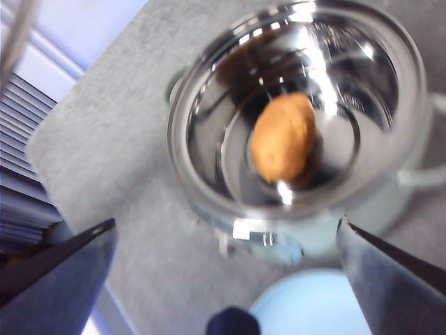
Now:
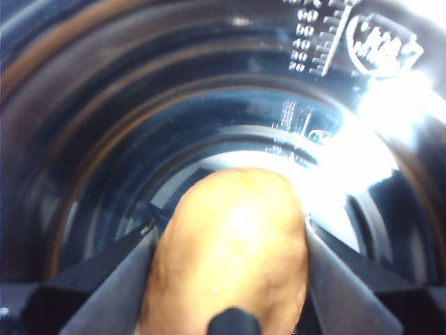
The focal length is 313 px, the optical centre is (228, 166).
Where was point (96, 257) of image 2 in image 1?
on the gripper
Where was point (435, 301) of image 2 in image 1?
on the gripper
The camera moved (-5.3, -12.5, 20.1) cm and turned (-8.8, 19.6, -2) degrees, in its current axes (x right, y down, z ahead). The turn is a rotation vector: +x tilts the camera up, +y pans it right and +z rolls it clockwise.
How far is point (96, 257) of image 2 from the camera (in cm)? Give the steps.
In image 1: it moves with the camera, so can't triangulate
Depth by eye ≈ 9.5 cm
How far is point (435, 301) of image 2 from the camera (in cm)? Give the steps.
In image 1: it moves with the camera, so can't triangulate
Depth by eye ≈ 6.5 cm
